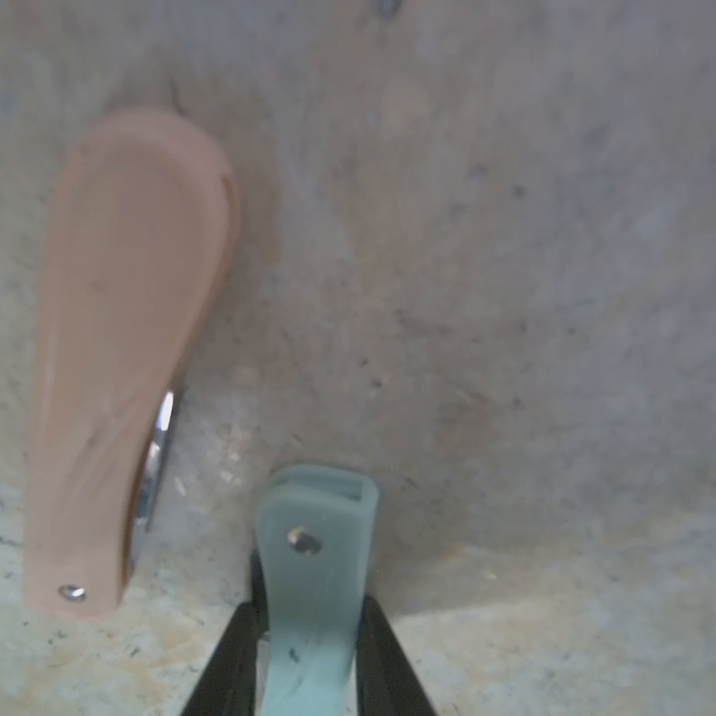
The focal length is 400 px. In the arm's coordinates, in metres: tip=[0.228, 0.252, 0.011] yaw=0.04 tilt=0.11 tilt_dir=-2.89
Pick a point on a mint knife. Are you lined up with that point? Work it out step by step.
Mint knife: at (317, 558)
Going straight down, the gripper lands at: (314, 605)
Error right in the picture ≈ 0.001 m
Error up in the picture ≈ 0.022 m
Picture right, in the arm's axes = (cos(yaw), sin(yaw)) = (cos(0.04), sin(0.04)) = (0.999, 0.040)
Picture up, in the arm's axes = (-sin(yaw), cos(yaw)) = (-0.040, 0.999)
Move = error right * picture right + error up * picture up = 0.001 * (0.999, 0.040) + 0.022 * (-0.040, 0.999) = (0.000, 0.022) m
Target = tip + move = (0.228, 0.252) + (0.000, 0.022) = (0.228, 0.274) m
Distance to move = sqrt(0.000^2 + 0.022^2) = 0.022 m
Lined up (within 0.02 m)? 0.022 >= 0.02, so no
